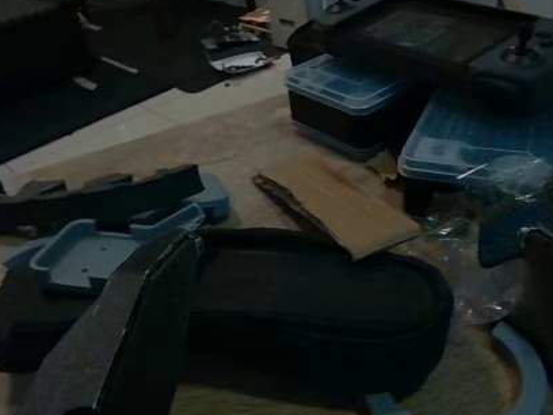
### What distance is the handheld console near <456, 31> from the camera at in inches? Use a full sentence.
As far as I can tell, the handheld console near <456, 31> is 13.7in from the camera.

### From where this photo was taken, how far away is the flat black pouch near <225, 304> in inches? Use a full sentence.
The estimated depth of the flat black pouch near <225, 304> from the camera is 8.9in.

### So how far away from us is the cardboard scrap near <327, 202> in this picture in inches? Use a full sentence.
From where the picture was taken, the cardboard scrap near <327, 202> is about 12.2in away.

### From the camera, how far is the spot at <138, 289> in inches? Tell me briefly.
The spot at <138, 289> sits 3.3in from the camera.

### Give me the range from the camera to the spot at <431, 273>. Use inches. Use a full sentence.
As far as I can tell, the spot at <431, 273> is 9.6in from the camera.

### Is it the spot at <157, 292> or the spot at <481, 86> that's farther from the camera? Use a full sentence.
Between the spot at <157, 292> and the spot at <481, 86>, the more distant from the lens is the spot at <481, 86>.

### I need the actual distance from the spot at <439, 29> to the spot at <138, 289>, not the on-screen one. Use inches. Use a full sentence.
The Euclidean distance from the spot at <439, 29> to the spot at <138, 289> measures 12.9in.

